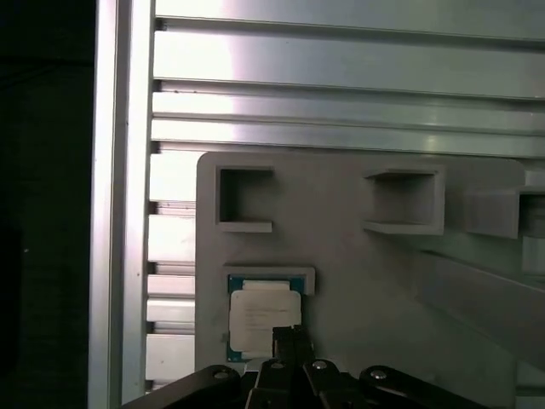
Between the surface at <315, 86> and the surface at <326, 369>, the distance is one hundred seventy-five millimetres.
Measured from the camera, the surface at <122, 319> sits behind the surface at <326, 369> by one hundred fourteen millimetres.
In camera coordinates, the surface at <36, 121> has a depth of one thousand forty millimetres.
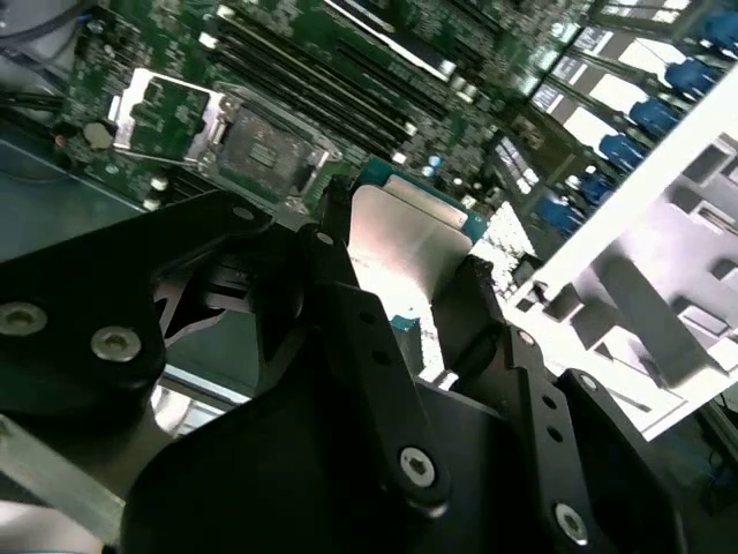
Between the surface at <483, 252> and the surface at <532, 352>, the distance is three hundred nine millimetres.
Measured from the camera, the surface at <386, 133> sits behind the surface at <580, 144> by one hundred two millimetres.
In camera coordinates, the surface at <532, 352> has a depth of one hundred thirteen millimetres.
